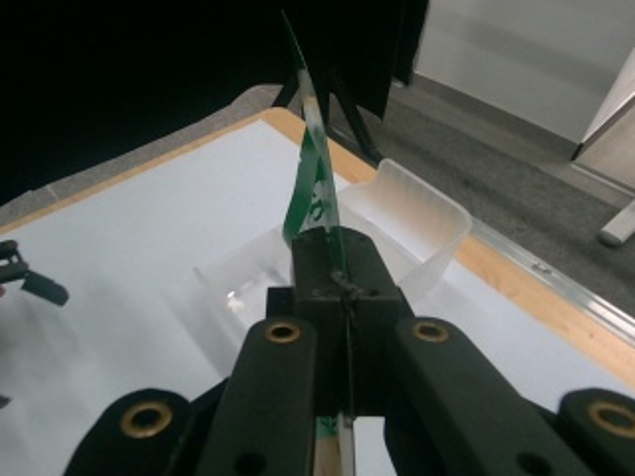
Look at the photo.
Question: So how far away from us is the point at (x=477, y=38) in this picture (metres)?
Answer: 1.727 m

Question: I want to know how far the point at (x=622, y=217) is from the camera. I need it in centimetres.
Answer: 145.0 cm

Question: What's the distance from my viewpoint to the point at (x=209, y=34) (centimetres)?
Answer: 136.7 cm

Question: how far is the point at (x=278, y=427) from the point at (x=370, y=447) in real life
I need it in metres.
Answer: 0.342 m

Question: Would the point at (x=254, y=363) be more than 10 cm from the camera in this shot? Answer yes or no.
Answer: no

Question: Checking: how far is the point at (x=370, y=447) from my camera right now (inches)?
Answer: 14.0 in

